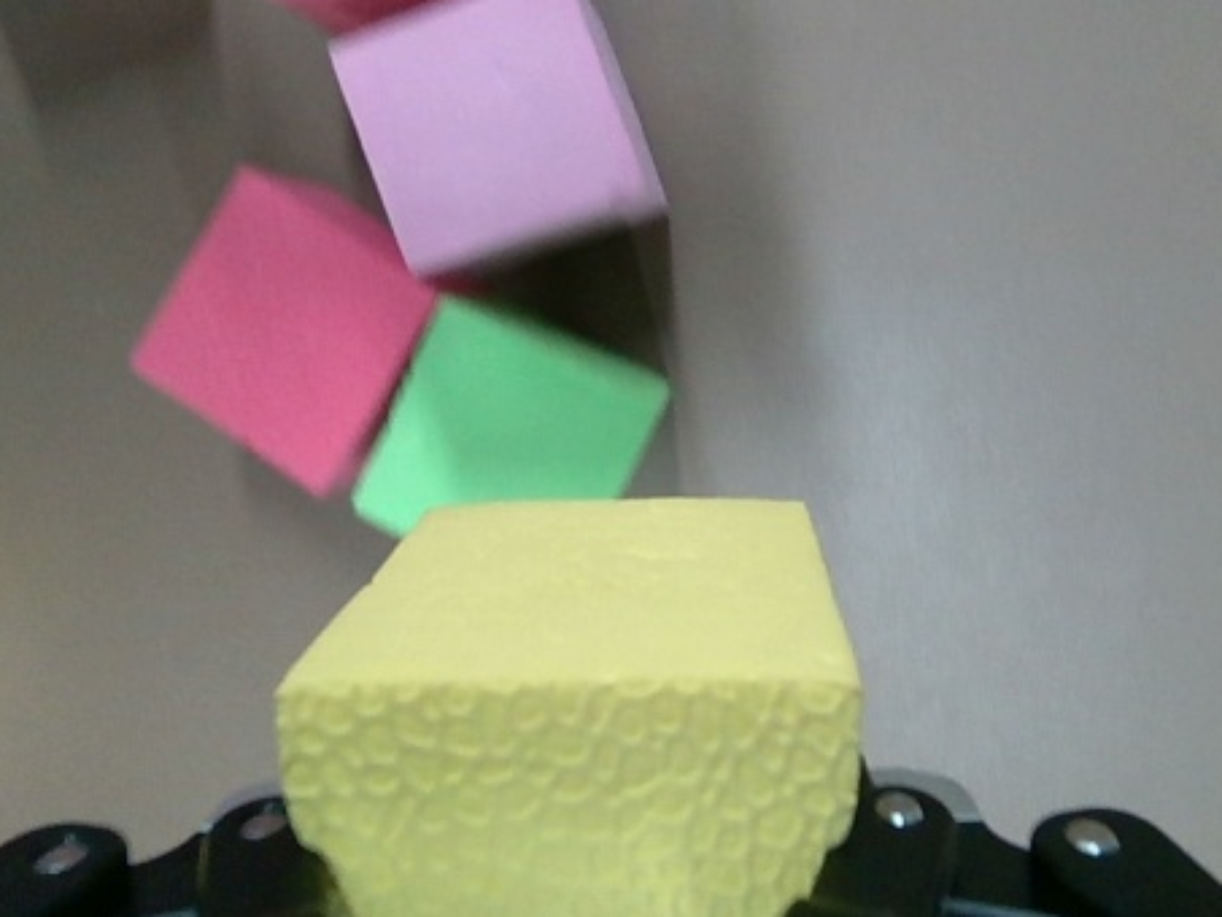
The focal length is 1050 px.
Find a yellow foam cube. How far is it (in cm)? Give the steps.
Location: (570, 743)
Edge pixels: (279, 734), (856, 734)
Size in the image = 856 − 279 = 577 px
True size ≈ 5.8 cm
Depth = focal length × true size / size in the image = 1050 × 5.8 / 577 = 10.6 cm
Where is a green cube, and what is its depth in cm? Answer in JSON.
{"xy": [508, 411], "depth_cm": 25.2}
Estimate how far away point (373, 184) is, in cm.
31.5
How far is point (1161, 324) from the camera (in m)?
0.300
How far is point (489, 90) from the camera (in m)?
0.251
